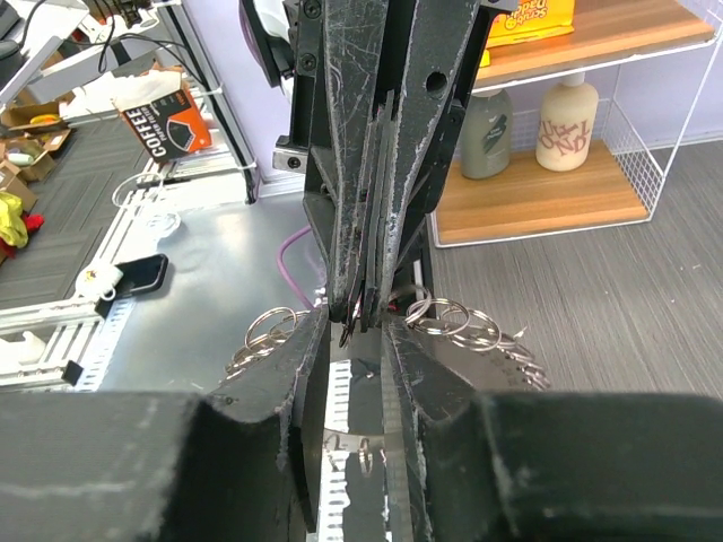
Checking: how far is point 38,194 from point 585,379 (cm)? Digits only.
300.6

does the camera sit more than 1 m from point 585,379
No.

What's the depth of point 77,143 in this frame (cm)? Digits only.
285.9

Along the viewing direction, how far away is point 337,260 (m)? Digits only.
0.137

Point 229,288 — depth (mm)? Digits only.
686

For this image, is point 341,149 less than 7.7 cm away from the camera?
No.

